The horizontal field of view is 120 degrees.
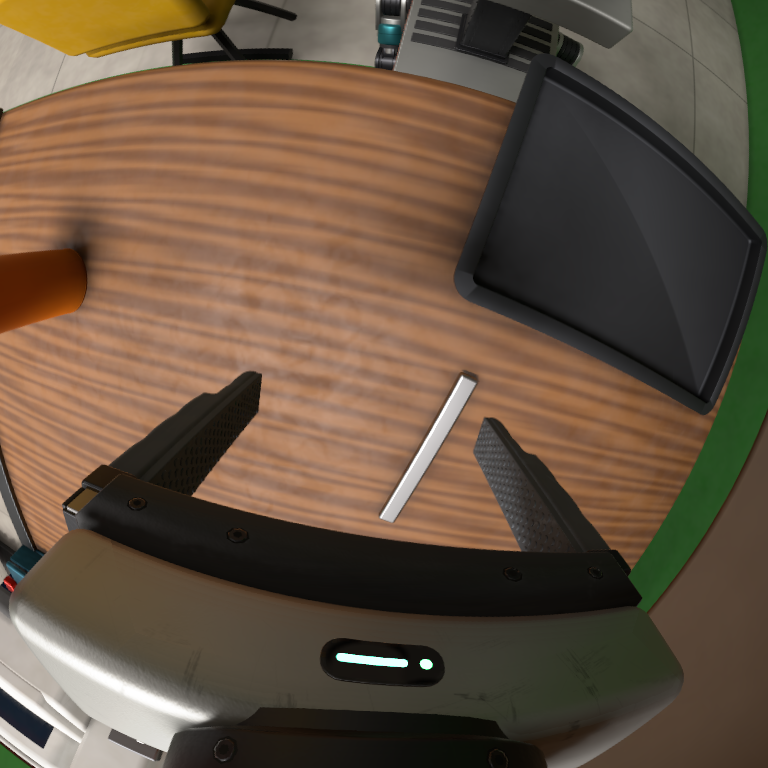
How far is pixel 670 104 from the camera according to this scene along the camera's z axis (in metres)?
0.908

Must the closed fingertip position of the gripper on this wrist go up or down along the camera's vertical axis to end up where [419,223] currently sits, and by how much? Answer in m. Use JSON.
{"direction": "up", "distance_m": 0.183}

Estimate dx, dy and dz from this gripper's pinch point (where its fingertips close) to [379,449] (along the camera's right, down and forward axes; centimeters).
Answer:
(0.2, 6.1, 23.0)

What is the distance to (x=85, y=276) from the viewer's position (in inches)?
14.02

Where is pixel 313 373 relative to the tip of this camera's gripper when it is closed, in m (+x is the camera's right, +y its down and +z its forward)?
(-0.071, -0.029, 0.198)

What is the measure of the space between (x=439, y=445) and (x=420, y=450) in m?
0.023

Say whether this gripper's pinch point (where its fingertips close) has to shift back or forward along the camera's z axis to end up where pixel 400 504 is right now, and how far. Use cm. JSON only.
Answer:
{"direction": "forward", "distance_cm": 24.3}

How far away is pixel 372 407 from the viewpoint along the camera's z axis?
1.375ft

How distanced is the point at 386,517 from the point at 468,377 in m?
0.211

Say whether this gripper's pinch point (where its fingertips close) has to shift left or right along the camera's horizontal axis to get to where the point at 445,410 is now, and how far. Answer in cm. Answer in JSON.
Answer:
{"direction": "right", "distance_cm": 7.6}

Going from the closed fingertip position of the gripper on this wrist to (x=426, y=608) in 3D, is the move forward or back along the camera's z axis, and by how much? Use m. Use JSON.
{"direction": "back", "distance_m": 0.149}

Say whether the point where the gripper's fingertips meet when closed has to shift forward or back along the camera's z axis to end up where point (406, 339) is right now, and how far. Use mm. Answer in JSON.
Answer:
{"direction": "forward", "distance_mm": 186}

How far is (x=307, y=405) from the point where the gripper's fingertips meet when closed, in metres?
0.226

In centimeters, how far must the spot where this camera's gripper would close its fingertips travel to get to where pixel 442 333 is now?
21.0

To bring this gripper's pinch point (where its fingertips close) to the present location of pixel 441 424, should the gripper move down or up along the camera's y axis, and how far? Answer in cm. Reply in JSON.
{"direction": "down", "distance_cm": 2.9}

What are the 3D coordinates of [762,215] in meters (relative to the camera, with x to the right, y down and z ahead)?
(1.785, -0.795, 0.929)

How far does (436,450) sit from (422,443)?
0.019m

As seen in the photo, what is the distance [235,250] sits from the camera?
359 mm

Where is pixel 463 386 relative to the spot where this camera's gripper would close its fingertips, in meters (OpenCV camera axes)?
(0.095, -0.015, 0.191)

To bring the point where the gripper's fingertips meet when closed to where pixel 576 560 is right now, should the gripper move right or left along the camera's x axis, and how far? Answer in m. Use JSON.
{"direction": "right", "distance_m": 0.055}
